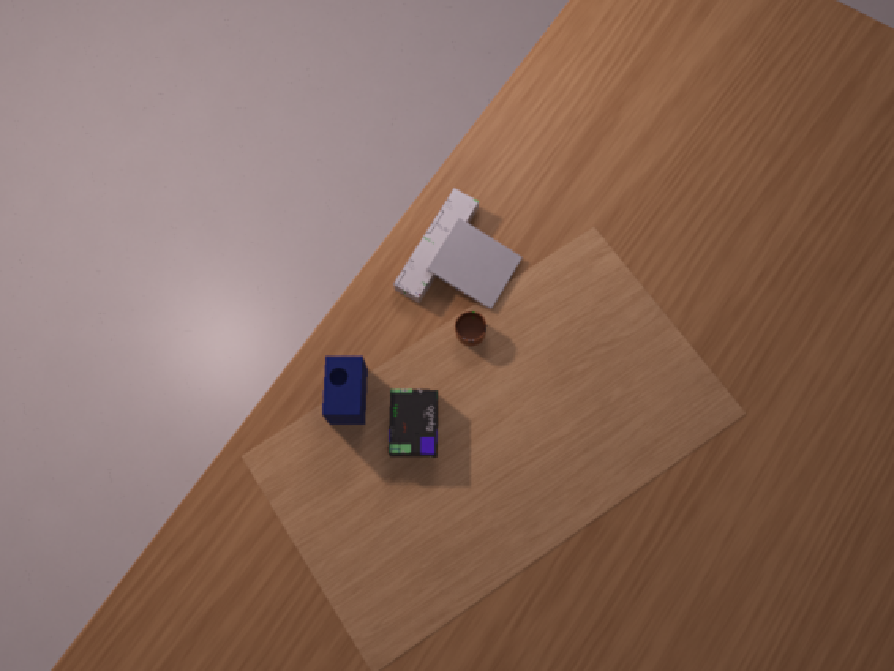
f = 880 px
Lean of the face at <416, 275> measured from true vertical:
90 deg
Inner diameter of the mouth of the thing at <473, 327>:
3 centimetres
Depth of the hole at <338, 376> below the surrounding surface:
1 centimetre
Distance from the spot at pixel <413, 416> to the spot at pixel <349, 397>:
7 centimetres
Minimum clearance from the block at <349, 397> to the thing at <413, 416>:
3 centimetres
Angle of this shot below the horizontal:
72 deg
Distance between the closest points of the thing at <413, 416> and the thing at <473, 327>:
6 centimetres
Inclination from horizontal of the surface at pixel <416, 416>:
0 deg
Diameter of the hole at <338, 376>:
2 centimetres
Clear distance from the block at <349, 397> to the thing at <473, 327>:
10 centimetres
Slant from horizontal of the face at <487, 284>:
13 deg
